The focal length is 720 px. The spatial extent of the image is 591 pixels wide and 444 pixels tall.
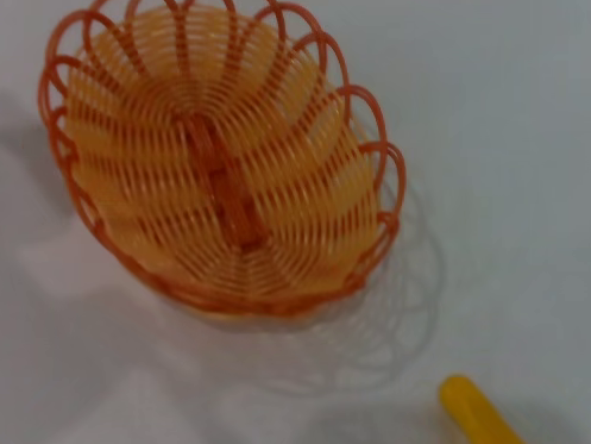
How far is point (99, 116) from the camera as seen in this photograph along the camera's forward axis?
0.991ft

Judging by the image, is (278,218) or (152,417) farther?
(278,218)

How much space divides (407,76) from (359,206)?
0.369ft

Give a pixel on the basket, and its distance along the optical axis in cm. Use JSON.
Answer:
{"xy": [294, 183], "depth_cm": 30.4}

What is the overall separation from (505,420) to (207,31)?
209mm

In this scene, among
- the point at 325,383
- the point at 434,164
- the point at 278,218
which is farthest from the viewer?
the point at 434,164

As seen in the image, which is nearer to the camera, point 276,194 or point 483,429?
point 483,429

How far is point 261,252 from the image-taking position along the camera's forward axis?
285 mm

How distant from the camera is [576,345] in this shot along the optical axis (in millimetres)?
280

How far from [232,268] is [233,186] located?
0.136ft

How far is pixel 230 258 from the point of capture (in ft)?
0.924

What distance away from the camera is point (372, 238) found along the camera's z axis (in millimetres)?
264

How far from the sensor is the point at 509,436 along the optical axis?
235mm

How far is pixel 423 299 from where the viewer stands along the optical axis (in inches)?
11.36

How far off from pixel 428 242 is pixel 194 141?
0.111 m

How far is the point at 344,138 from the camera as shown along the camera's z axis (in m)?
0.294

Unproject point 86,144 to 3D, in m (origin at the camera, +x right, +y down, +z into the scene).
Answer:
(-0.081, -0.030, 0.285)

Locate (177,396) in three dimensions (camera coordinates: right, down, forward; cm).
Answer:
(-4.2, 6.2, 26.1)
